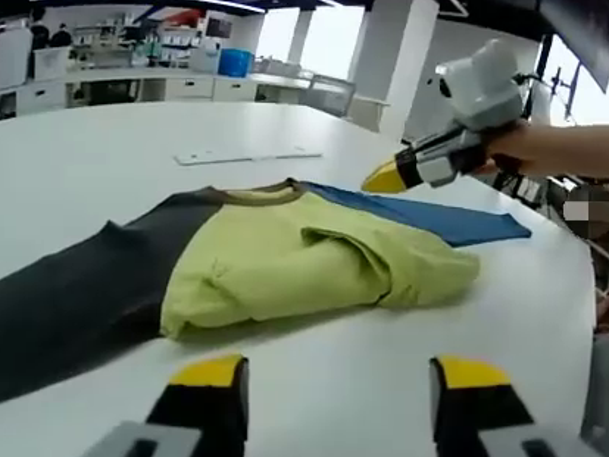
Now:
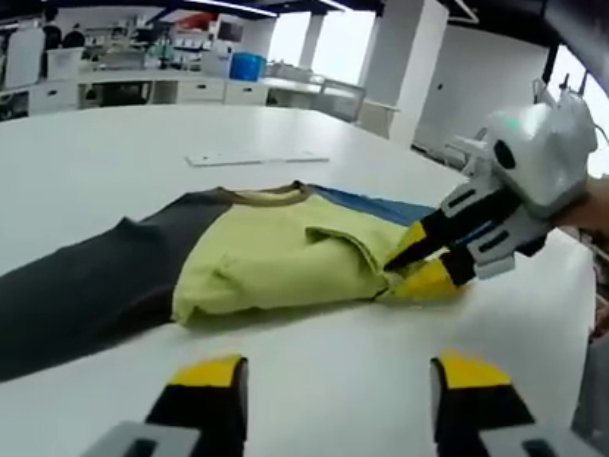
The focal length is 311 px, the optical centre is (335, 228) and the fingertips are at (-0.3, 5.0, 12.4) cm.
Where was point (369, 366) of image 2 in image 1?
[374, 376]
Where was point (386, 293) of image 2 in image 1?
[388, 296]
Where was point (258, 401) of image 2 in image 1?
[257, 405]
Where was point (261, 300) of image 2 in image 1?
[256, 310]
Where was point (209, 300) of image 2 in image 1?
[201, 313]
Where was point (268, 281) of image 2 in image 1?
[263, 289]
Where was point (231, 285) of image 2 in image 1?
[224, 296]
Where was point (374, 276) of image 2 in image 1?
[377, 279]
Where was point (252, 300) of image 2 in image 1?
[246, 311]
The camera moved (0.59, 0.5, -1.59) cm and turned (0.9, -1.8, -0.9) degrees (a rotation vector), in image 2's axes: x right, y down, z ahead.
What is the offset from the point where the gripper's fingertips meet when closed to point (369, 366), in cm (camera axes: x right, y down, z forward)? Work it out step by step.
Match in image 1: (374, 376)
Lens distortion: too large to triangulate
Depth by eye ~ 20.8 cm
Right of the camera ~ 2.5 cm
Down from the camera ~ 10.0 cm
Offset = (right, down, depth) - fingertips = (2.5, 10.0, 20.8) - (-0.3, 5.0, 12.4) = (2.8, 5.0, 8.4) cm
If I closed now, would that point be between the fingertips? no
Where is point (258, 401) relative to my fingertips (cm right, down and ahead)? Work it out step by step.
Match in image 1: (257, 405)
Lens distortion: too large to triangulate
Depth by eye ~ 16.2 cm
Right of the camera ~ -4.7 cm
Down from the camera ~ 10.4 cm
Offset = (right, down, depth) - fingertips = (-4.7, 10.4, 16.2) - (-0.3, 5.0, 12.4) = (-4.4, 5.4, 3.8) cm
If I closed now, would that point be between the fingertips? no
